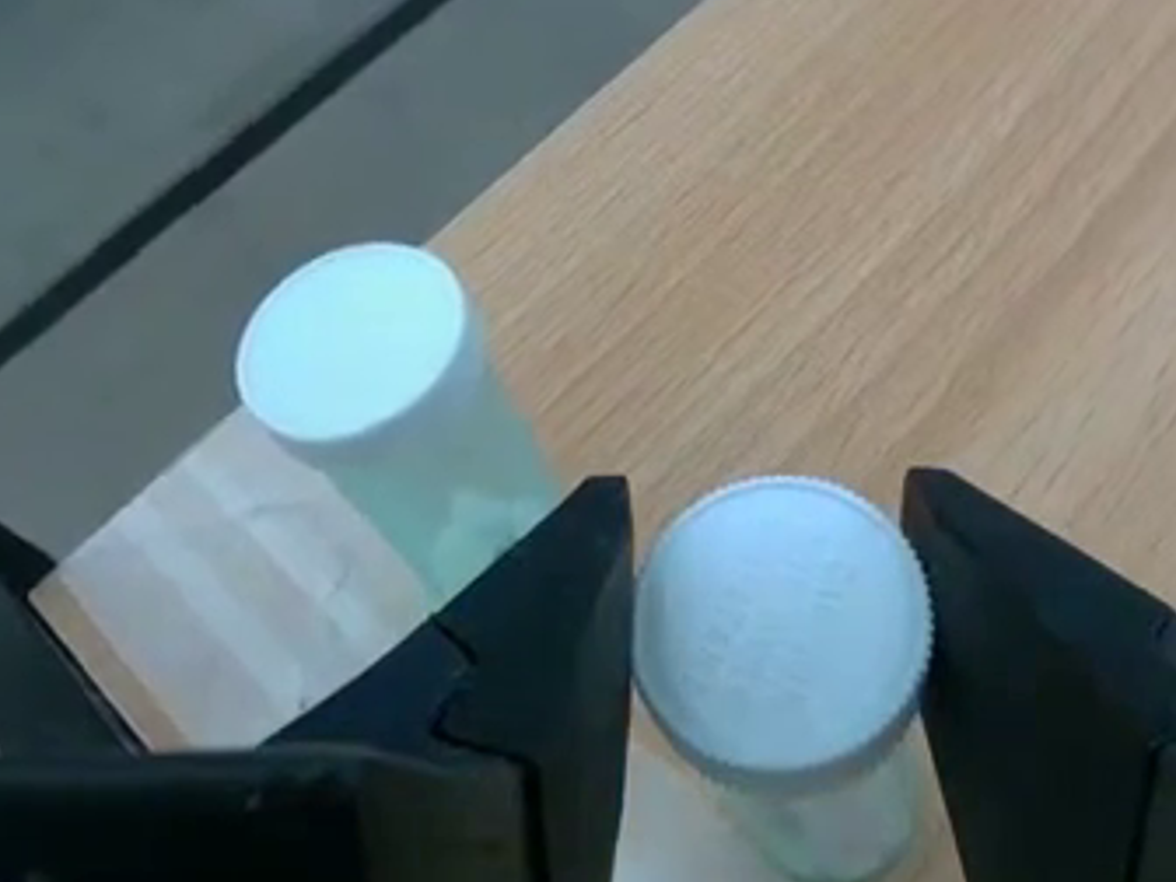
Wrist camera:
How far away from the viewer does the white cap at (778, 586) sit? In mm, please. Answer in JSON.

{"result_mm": 92}

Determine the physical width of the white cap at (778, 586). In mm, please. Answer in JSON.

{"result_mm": 23}

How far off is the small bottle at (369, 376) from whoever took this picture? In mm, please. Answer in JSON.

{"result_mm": 117}

